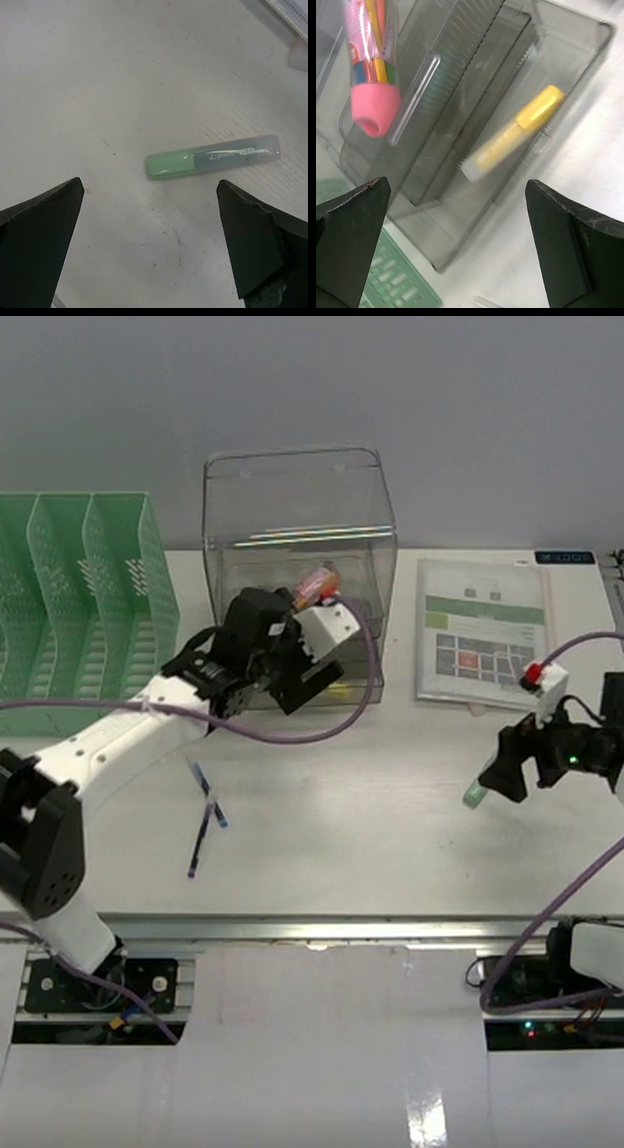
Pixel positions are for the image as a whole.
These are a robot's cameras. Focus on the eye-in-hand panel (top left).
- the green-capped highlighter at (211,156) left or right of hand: Right.
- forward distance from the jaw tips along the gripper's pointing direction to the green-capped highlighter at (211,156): 0.06 m.
